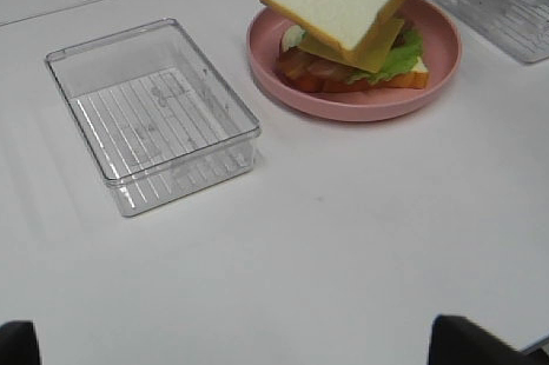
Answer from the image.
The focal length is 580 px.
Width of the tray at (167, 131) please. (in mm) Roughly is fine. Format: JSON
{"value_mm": 136}
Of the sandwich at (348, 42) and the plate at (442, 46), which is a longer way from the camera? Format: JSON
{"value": "plate"}
